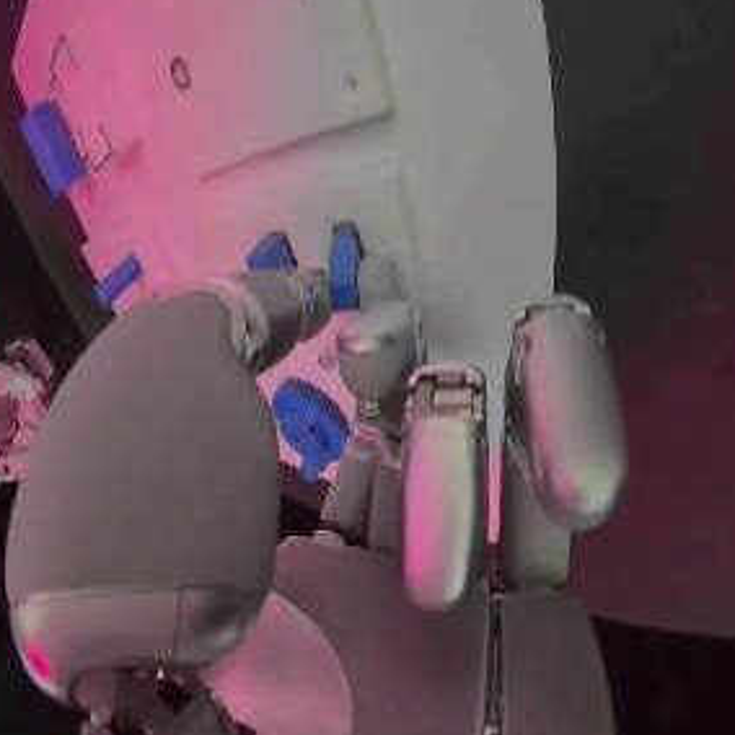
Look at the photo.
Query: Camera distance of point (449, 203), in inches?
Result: 4.8 in
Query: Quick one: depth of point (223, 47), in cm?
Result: 10.6 cm
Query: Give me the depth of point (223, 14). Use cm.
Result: 9.7 cm
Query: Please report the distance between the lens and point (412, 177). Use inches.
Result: 4.7 in
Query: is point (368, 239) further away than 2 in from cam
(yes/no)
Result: yes
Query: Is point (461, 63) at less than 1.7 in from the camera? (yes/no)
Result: no
